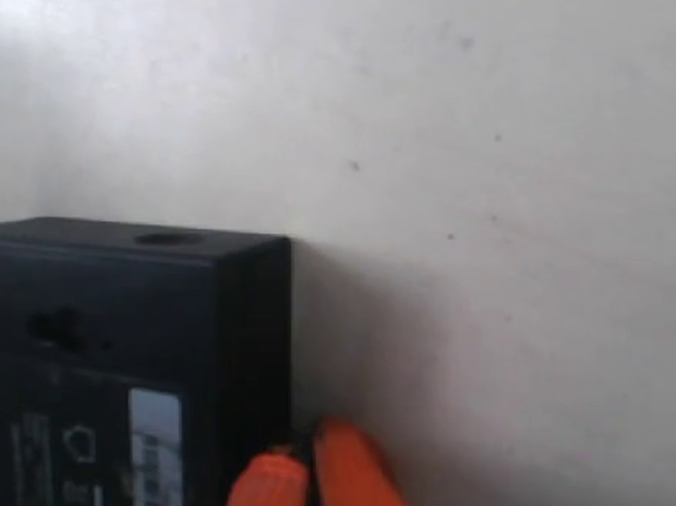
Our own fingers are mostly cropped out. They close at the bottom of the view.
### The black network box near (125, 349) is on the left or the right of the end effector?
Left

